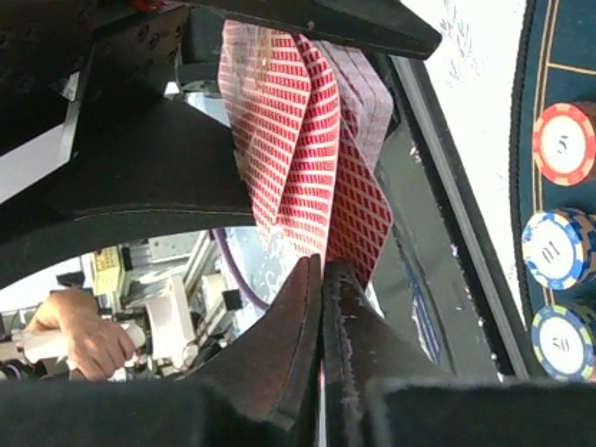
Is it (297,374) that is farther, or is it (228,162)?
(228,162)

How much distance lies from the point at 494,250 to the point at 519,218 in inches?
1.62

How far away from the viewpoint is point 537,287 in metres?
0.343

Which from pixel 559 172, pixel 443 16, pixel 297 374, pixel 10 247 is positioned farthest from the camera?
pixel 443 16

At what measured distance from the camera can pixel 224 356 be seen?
0.087 metres

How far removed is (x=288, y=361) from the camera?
0.271ft

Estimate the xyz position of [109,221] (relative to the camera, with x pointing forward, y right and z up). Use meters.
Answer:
(0.182, -0.054, 0.001)

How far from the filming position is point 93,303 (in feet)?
3.697

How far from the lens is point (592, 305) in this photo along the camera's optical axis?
302 mm

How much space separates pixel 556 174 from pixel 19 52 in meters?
0.246

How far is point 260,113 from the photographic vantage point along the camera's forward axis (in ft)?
0.623

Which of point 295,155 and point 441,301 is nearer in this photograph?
point 295,155

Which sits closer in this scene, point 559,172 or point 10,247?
point 10,247

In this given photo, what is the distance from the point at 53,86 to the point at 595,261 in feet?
0.827

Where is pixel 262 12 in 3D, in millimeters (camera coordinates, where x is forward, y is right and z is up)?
(148, -8, 51)

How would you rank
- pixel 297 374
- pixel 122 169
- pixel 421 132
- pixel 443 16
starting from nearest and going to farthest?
pixel 297 374
pixel 122 169
pixel 443 16
pixel 421 132

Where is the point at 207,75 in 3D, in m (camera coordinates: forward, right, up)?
(0.439, -0.064, 0.106)

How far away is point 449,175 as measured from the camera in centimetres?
41.8

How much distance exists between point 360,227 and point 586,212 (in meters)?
0.206

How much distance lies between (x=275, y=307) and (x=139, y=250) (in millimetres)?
2222

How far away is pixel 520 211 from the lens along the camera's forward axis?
1.145 feet

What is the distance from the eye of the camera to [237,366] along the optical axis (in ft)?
0.266

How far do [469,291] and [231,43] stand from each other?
0.865 ft
